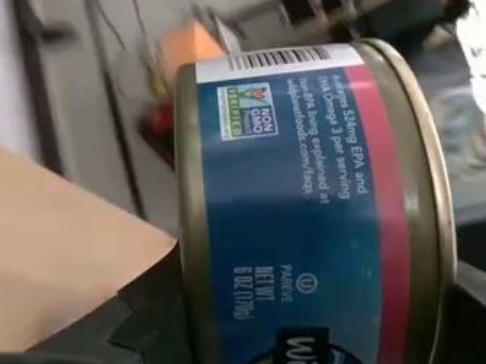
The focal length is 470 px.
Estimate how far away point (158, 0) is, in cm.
271.4
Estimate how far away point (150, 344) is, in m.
0.065
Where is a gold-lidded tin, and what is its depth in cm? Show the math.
Location: (315, 179)
Opposite edges: (183, 230), (451, 216)
Span in pixels = sqrt((451 - 183)^2 + (230 - 216)^2) = 268 px
True span ≈ 4.6 cm
Depth = focal length * true span / span in pixels = 470 * 4.6 / 268 = 8.1 cm
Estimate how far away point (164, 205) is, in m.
2.176
